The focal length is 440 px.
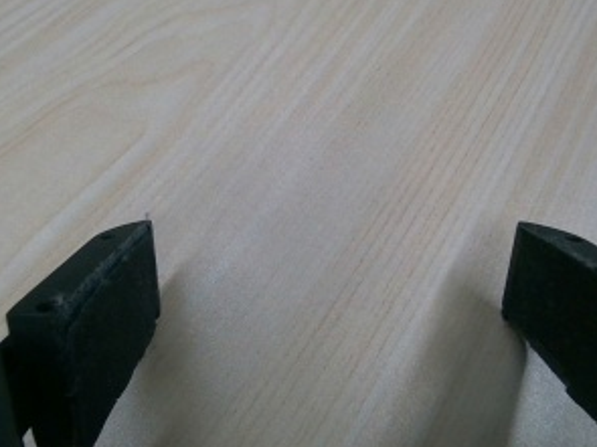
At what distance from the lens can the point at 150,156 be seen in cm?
12.3

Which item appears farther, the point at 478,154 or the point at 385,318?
the point at 478,154

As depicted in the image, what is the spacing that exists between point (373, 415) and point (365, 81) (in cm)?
9.5

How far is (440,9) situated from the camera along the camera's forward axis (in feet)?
0.501

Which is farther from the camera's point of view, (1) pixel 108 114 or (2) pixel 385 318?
(1) pixel 108 114

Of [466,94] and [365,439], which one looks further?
[466,94]

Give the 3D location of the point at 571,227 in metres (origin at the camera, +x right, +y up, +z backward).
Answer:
(0.071, -0.001, -0.114)

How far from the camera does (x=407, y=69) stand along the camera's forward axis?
0.456 feet

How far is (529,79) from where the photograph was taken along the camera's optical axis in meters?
0.137

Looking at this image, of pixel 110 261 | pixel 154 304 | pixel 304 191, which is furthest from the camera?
pixel 304 191

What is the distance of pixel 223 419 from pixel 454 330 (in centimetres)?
5.5

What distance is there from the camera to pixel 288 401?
95mm

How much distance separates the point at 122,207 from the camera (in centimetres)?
11.6

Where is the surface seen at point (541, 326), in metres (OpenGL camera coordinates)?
(0.045, -0.019, -0.081)

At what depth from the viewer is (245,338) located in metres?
0.101

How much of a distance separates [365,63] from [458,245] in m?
0.066

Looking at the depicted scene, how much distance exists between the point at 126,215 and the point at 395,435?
83mm

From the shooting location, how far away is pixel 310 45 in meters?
0.144

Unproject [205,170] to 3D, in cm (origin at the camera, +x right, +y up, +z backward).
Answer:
(-2.6, 1.5, -12.1)

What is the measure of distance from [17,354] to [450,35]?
148 mm

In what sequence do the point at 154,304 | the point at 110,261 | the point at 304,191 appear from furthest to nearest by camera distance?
the point at 304,191
the point at 154,304
the point at 110,261

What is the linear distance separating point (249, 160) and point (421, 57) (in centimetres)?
6.7

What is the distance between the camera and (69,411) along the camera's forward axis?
0.204 ft
